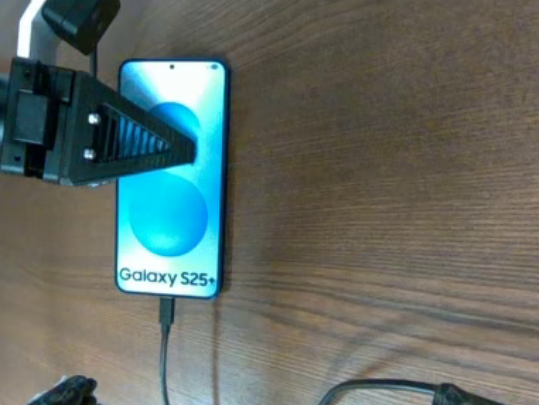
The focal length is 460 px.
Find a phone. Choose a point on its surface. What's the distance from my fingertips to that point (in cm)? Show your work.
Where the fingertips would meet: pixel (265, 403), depth ≈ 9.5 cm
Phone: pixel (171, 203), depth ≈ 30.9 cm
Forward = object depth − fingertip depth = 30.9 − 9.5 = 21.4 cm
Right of the fingertips ≈ -6.3 cm
Down from the fingertips ≈ -5.6 cm
Straight-line distance = √(forward² + right² + down²) = √(21.4² + (-6.3)² + (-5.6)²) = 23.0 cm
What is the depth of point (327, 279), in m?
0.254
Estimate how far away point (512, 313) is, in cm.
18.6
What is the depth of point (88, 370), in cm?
48.1
